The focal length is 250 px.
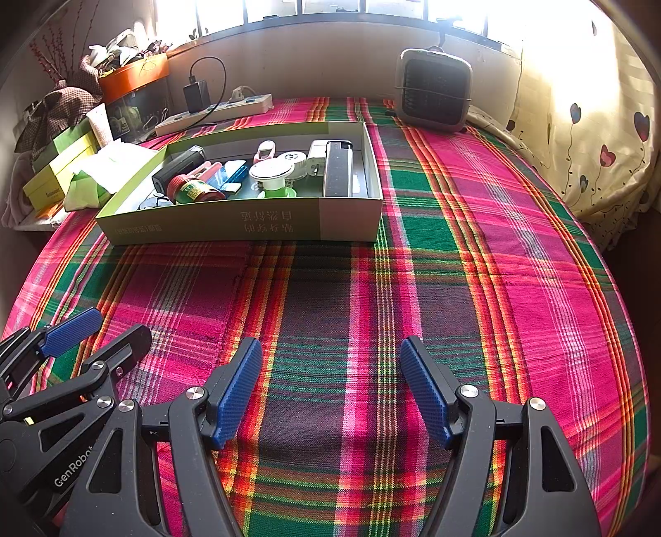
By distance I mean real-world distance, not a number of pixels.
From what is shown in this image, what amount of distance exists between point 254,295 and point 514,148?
50.4 centimetres

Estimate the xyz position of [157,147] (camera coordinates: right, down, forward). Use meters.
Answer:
(-0.319, -0.241, 0.346)

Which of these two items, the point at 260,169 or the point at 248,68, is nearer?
the point at 260,169

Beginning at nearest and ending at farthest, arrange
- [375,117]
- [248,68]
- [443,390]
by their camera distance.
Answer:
[443,390] < [375,117] < [248,68]

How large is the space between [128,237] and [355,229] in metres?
0.193

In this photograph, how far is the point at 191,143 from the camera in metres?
0.243

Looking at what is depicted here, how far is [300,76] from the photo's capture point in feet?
1.501

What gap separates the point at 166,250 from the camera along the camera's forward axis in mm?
171

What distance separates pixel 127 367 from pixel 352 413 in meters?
0.116

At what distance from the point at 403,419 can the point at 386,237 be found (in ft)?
0.388

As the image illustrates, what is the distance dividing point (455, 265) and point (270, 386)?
0.136 metres

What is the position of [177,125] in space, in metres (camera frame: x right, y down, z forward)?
(-0.313, -0.313, 0.386)

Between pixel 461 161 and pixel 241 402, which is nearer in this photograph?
pixel 241 402

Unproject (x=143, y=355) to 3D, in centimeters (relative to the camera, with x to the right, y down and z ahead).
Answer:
(-11.0, 4.6, 11.6)

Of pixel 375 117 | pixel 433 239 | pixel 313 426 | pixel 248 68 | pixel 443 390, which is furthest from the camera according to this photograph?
pixel 248 68

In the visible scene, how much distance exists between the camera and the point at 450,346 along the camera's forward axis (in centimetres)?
12.3

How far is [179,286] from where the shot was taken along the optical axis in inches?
5.92

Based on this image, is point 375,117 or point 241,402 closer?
point 241,402

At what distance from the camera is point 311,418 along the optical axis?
0.339ft

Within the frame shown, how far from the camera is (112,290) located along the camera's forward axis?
0.148 metres

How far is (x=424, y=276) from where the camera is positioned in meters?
0.152

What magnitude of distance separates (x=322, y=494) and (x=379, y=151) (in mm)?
308

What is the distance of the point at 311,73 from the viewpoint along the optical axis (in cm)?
44.8
